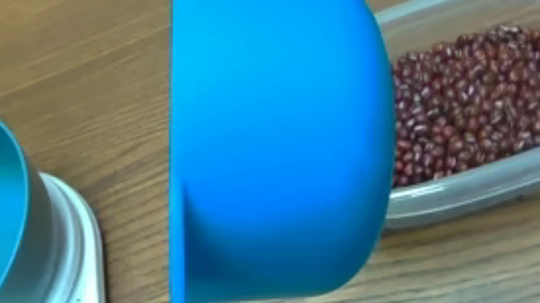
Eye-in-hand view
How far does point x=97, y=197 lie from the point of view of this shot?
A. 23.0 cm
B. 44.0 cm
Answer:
B
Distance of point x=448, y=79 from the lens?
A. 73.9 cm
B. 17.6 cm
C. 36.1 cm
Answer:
C
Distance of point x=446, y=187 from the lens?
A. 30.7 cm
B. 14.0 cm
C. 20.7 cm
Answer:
A
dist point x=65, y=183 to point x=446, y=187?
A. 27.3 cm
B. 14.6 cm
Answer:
A
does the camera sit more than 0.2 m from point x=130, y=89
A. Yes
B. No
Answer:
A
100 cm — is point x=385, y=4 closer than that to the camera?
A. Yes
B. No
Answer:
A
